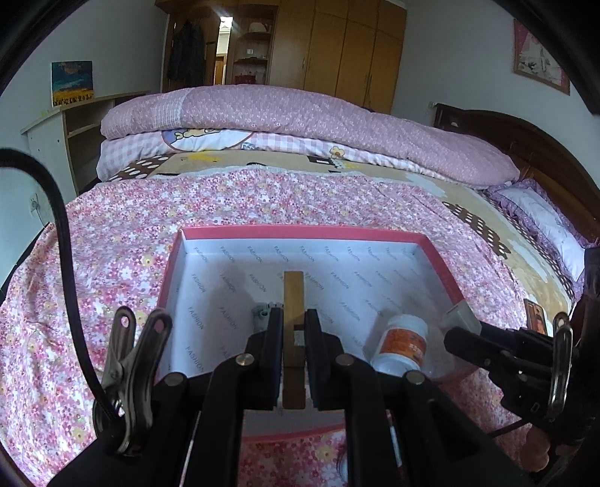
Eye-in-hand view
Point (206, 129) is how far from the camera, in inches? Tell me briefly.
=> Point (206, 129) sits 21.9 inches from the camera.
Of point (260, 235) and point (177, 120), which is a longer way from the camera? Tell me briefly.
=> Out of point (260, 235) and point (177, 120), the one further from the camera is point (177, 120).
Please report the distance between the lens and point (399, 157). Report lengths in inches. Tell me briefly.
=> Point (399, 157) appears at a camera distance of 27.1 inches.
Is it the case that point (143, 289) is closer to the camera than point (289, 418)?
=> No.
